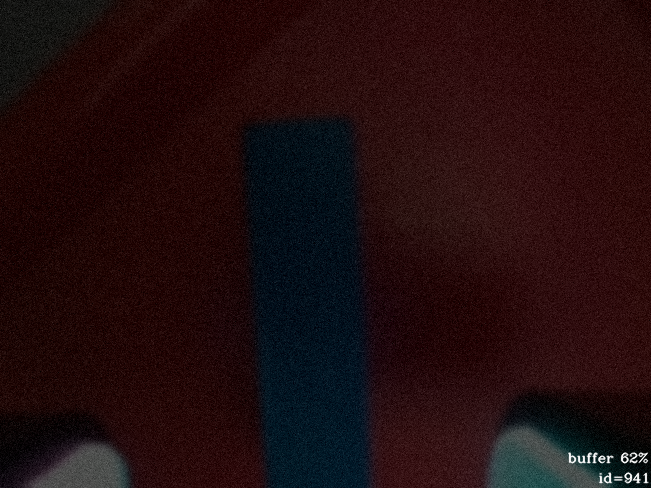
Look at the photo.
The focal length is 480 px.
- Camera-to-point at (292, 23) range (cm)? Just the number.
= 11.6
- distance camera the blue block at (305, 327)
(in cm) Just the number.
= 10.8
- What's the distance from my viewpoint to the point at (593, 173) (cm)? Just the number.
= 12.7
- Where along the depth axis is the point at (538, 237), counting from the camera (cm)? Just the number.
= 12.7
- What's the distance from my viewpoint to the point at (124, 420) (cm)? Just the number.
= 12.0
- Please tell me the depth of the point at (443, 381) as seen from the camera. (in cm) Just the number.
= 12.8
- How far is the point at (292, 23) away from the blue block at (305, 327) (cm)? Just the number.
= 7.2
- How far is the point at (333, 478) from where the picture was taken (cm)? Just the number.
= 11.2
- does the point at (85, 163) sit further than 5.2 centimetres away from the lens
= Yes
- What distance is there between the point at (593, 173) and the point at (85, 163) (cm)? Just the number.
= 12.7
